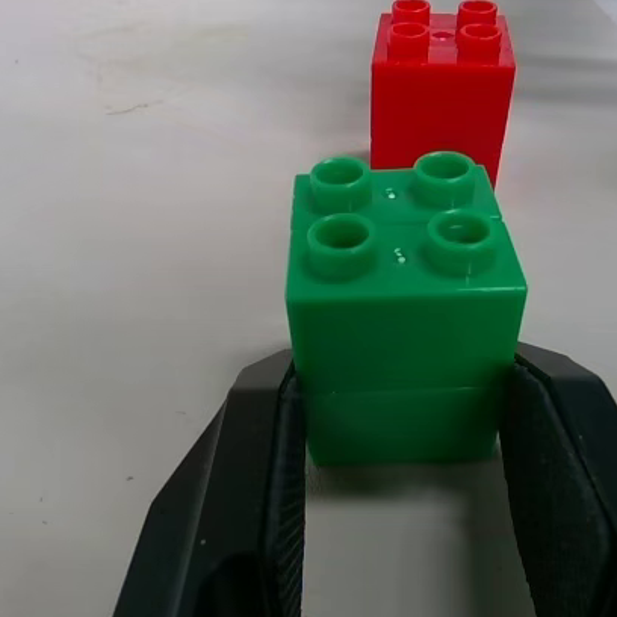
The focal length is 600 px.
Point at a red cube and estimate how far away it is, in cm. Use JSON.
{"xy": [443, 67], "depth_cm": 12.7}
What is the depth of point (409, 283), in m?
0.083
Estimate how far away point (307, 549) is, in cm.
8.6
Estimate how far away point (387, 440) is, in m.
0.099
